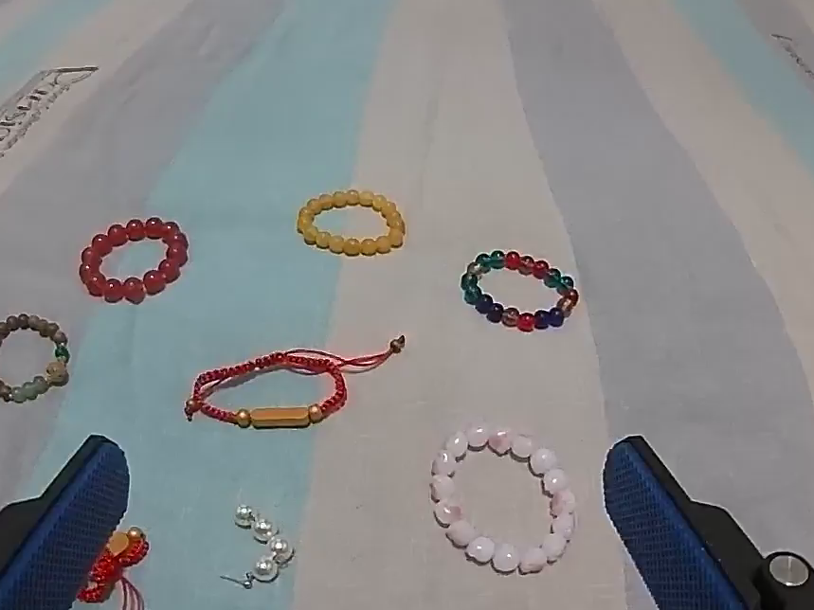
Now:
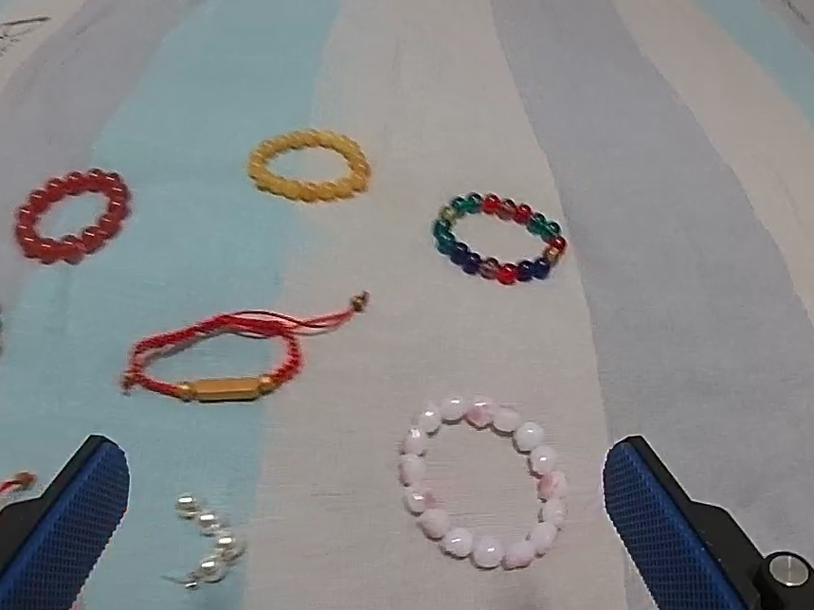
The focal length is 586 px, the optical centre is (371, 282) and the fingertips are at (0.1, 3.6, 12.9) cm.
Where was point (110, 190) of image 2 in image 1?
[168, 238]
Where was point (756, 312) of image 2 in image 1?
[748, 350]
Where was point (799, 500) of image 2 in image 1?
[783, 518]
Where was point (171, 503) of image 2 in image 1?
[230, 513]
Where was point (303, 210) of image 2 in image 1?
[347, 263]
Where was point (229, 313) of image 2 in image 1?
[283, 352]
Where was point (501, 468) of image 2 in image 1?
[519, 488]
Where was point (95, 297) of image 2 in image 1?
[158, 333]
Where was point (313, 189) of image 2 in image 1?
[355, 245]
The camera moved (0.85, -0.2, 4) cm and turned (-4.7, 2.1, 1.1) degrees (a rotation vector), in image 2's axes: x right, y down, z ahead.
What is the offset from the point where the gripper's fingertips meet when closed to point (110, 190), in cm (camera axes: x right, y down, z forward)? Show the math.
Same point in image 1: (168, 238)
Lens distortion: too large to triangulate
Depth by eye ≈ 32.7 cm
Right of the camera ≈ -15.8 cm
Down from the camera ≈ -5.6 cm
From the fingertips = (right, down, depth) − fingertips = (-15.8, -5.6, 32.7) − (0.1, 3.6, 12.9) = (-15.9, -9.2, 19.8) cm
Between the fingers? no
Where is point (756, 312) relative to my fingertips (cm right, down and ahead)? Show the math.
Same point in image 1: (748, 350)
Lens distortion: too large to triangulate
Depth by eye ≈ 27.5 cm
Right of the camera ≈ 21.5 cm
Down from the camera ≈ 1.6 cm
From the fingertips = (right, down, depth) − fingertips = (21.5, 1.6, 27.5) − (0.1, 3.6, 12.9) = (21.4, -2.0, 14.6) cm
Between the fingers? no
